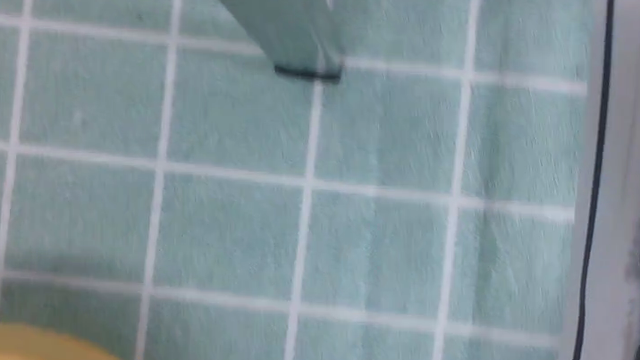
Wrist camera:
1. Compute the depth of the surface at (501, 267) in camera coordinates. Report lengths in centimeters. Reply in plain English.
The distance from the camera to the surface at (501, 267) is 26.0 cm.
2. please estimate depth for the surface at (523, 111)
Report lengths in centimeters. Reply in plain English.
In this image, the depth of the surface at (523, 111) is roughly 26.2 cm.
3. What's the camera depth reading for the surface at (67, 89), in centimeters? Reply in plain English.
Measured from the camera, the surface at (67, 89) is 27.9 cm away.
